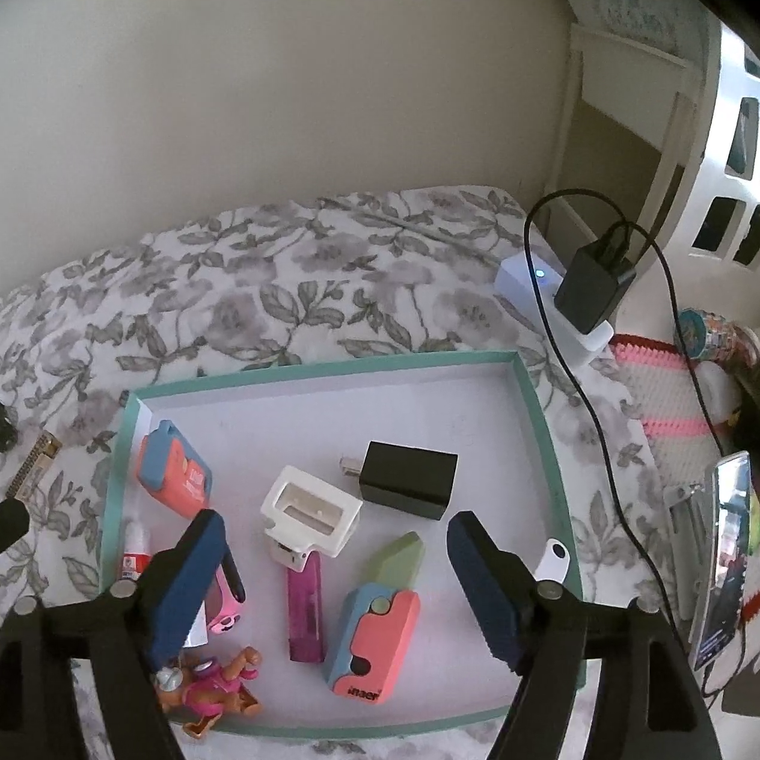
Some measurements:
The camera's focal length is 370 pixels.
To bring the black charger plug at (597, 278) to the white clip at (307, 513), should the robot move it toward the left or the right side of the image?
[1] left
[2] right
1
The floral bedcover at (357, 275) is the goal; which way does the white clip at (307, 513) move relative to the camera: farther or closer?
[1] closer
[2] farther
2
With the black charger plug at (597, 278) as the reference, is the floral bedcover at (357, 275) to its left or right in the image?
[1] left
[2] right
1
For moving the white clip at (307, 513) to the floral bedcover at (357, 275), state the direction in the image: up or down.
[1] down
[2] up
2
